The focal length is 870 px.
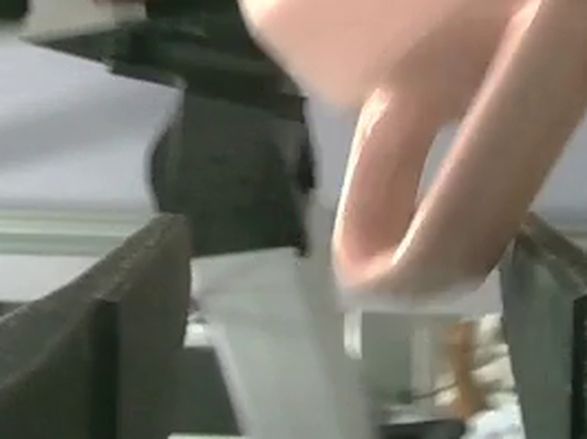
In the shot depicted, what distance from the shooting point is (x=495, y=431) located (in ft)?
1.440

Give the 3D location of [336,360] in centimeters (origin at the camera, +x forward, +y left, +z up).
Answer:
(39.7, -2.0, -6.3)

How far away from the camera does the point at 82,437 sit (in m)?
0.094

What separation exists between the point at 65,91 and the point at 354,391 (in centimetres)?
39.2

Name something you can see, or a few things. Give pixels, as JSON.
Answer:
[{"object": "handle", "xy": [442, 184]}]

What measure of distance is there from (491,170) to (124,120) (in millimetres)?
610

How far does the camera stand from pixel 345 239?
136 mm

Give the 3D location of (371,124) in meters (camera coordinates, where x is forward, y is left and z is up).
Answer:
(0.129, -0.012, 0.014)

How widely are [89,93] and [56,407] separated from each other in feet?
2.060

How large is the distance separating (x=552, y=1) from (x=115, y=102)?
24.20 inches

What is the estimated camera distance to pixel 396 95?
0.413 ft

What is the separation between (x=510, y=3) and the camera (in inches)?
4.25

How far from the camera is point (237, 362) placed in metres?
0.391

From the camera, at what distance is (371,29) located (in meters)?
0.124

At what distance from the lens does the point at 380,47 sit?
0.125 metres
